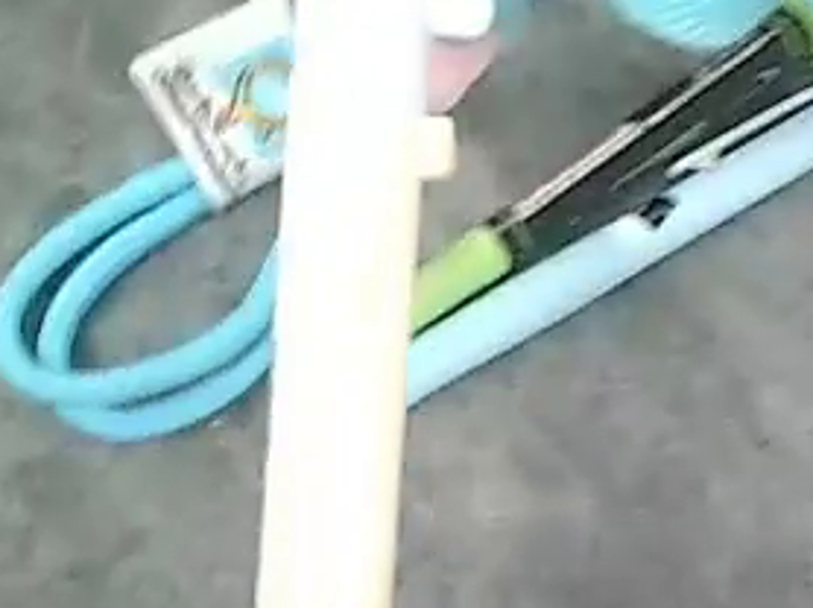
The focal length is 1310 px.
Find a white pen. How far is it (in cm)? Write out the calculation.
Pixel: (355, 200)
Endpoints: (277, 316), (408, 325)
Size in pixels = sqrt((408 - 277)**2 + (325 - 316)**2) = 131 px
Physical size ~ 1.2 cm
Depth = focal length * physical size / size in pixels = 1310 * 1.2 / 131 = 12.0 cm
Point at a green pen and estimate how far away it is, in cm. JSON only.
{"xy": [677, 112], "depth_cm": 24.7}
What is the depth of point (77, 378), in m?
0.228
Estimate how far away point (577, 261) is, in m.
0.243
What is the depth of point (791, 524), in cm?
26.5
